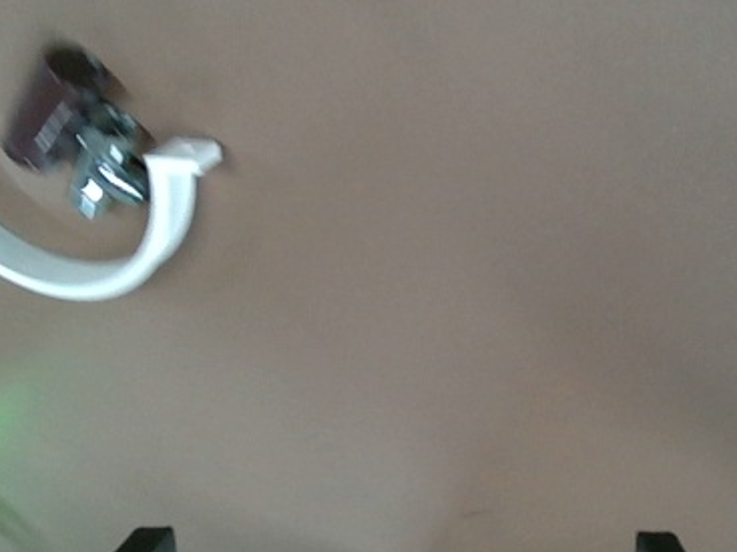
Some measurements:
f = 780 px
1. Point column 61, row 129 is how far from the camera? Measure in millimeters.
Depth: 389mm.
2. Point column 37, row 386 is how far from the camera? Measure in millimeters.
Depth: 539mm.
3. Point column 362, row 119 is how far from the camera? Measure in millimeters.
Depth: 365mm.
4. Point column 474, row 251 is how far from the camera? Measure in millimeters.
Depth: 384mm.
